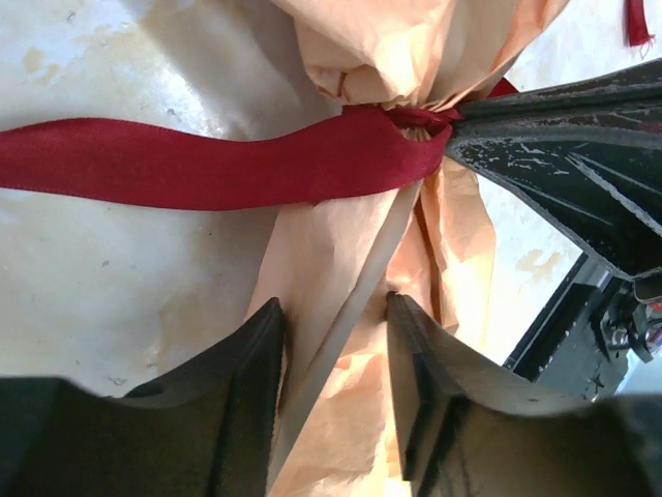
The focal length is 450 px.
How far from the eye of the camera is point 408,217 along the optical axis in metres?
0.130

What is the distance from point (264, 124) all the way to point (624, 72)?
114 mm

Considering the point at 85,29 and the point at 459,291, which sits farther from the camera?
the point at 459,291

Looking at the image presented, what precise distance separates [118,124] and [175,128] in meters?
0.018

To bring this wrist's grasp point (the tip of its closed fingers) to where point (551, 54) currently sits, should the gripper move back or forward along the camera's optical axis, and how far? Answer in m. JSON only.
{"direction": "forward", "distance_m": 0.109}

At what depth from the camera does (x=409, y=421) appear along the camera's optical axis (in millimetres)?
101

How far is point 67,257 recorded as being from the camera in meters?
0.136

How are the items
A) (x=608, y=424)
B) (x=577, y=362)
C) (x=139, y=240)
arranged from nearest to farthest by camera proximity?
(x=608, y=424)
(x=139, y=240)
(x=577, y=362)

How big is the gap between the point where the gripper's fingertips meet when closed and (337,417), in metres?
0.038

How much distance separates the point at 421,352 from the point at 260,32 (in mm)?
124

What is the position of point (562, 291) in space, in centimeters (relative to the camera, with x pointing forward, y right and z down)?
(32.0, 16.9, 3.1)

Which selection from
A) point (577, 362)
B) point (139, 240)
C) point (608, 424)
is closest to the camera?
point (608, 424)

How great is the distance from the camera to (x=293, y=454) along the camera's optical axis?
0.144m

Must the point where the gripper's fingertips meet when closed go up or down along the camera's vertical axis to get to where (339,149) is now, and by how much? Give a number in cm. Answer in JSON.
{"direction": "up", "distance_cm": 4.8}

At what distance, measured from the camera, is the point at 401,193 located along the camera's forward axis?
13.0 centimetres

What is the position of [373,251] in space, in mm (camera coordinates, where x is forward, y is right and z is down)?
(128, 12, 1)

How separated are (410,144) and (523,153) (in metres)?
0.037

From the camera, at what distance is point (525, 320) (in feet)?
0.965

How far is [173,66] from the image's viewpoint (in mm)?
143

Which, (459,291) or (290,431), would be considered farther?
(459,291)

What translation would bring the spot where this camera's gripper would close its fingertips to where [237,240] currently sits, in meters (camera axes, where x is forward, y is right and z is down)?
(0.017, -0.038, -0.022)

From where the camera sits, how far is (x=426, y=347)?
0.324 feet

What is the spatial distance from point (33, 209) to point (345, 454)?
12.3cm

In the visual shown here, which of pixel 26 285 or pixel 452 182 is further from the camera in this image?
pixel 452 182

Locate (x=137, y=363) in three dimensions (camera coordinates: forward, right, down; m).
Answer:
(0.153, -0.066, 0.039)

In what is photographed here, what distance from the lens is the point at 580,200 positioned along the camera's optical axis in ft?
0.473

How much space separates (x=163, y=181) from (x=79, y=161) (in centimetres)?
2.4
